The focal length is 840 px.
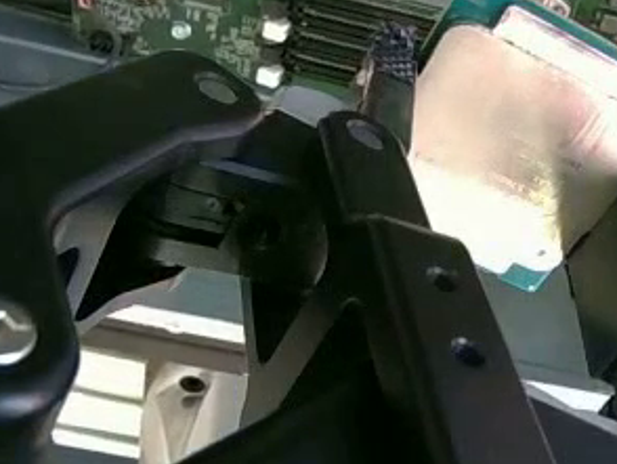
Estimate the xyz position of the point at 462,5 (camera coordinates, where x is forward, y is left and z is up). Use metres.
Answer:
(0.145, -0.027, 0.040)

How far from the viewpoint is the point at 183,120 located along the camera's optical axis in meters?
0.100

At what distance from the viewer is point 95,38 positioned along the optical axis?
35.5 centimetres

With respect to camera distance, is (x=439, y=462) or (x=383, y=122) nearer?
(x=439, y=462)

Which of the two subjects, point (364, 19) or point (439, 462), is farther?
point (364, 19)

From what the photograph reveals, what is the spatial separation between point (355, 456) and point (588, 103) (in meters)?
0.088

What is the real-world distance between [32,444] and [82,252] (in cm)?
2.7

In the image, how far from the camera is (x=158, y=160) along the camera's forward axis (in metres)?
0.096

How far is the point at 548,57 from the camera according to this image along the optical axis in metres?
0.135

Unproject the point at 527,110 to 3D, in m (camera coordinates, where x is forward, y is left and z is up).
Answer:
(0.138, -0.037, 0.021)

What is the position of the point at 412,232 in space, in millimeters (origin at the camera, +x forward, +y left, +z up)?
(90, -11, 0)

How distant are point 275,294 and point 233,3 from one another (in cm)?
24.5

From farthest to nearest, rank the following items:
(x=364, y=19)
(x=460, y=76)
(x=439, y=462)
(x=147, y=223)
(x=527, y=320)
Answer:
1. (x=364, y=19)
2. (x=527, y=320)
3. (x=460, y=76)
4. (x=147, y=223)
5. (x=439, y=462)

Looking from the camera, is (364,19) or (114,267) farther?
(364,19)

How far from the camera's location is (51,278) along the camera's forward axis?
0.075 metres

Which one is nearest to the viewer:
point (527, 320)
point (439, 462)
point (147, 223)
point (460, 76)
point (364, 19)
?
point (439, 462)

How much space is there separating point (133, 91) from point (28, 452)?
0.046m

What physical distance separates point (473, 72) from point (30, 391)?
0.094 metres

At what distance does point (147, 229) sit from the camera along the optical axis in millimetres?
108

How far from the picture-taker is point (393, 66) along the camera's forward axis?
135 mm

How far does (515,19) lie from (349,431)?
0.287ft

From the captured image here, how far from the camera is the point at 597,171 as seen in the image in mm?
140

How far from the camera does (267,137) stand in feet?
0.370
